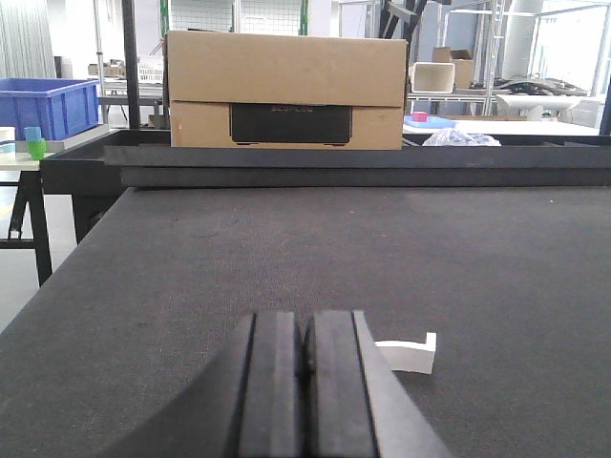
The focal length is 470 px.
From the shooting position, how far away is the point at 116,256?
1.960 feet

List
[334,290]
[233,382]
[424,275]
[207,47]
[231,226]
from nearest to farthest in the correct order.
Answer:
[233,382] < [334,290] < [424,275] < [231,226] < [207,47]

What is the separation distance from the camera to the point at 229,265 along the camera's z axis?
57.4 centimetres

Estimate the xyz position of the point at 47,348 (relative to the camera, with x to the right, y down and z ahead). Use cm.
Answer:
(-21.1, 12.1, 40.8)

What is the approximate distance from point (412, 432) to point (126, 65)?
74.94 inches

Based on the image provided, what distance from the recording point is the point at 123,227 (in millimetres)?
703

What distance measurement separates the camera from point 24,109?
1338mm

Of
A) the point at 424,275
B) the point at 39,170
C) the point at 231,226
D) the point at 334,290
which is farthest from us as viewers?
the point at 39,170

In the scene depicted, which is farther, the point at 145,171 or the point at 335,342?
the point at 145,171

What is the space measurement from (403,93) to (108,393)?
776 millimetres

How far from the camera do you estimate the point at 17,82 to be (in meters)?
1.65

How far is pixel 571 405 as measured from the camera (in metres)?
0.35

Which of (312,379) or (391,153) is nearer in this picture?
(312,379)

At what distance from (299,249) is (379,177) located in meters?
0.38

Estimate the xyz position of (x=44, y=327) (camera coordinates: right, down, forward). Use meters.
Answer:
(-0.231, 0.111, 0.440)

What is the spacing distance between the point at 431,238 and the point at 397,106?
0.36 meters

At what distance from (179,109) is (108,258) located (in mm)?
382

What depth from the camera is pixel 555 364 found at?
397 millimetres

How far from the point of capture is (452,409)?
34.3 centimetres

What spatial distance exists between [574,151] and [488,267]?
0.55 m

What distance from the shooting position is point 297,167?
0.92 metres

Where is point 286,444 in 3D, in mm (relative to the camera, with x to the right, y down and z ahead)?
(-1, 35, 70)
